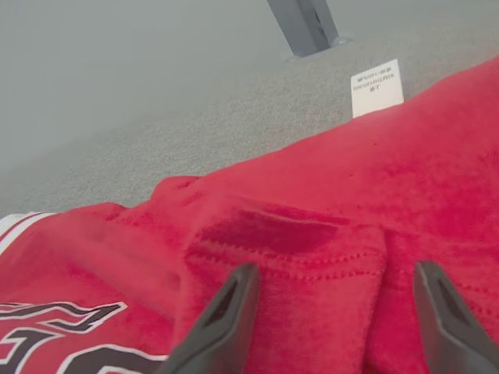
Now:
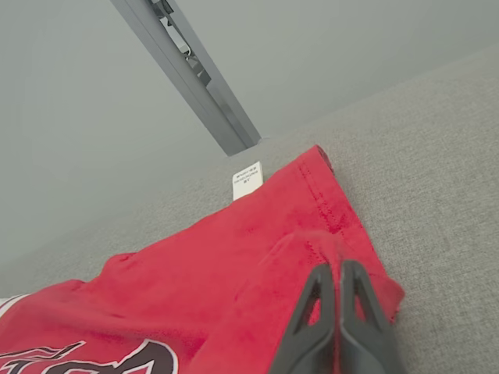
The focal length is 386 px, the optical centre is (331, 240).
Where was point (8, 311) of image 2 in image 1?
[23, 236]
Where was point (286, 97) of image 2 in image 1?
out of view
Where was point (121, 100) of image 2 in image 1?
out of view
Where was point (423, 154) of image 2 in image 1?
out of view
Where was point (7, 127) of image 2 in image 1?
out of view
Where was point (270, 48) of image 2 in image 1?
out of view
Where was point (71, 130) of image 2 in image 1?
[110, 0]
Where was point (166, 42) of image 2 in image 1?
out of view
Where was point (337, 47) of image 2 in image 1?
out of view
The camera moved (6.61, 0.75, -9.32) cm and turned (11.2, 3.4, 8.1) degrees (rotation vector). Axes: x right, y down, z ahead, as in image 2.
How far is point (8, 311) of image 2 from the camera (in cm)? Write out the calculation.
Same point in image 1: (23, 236)
Lens distortion: too large to triangulate
Depth by eye ≈ 28.5 cm
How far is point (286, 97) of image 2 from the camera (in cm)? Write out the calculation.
Same point in image 1: out of view, so can't triangulate
Depth by eye ≈ 63.1 cm
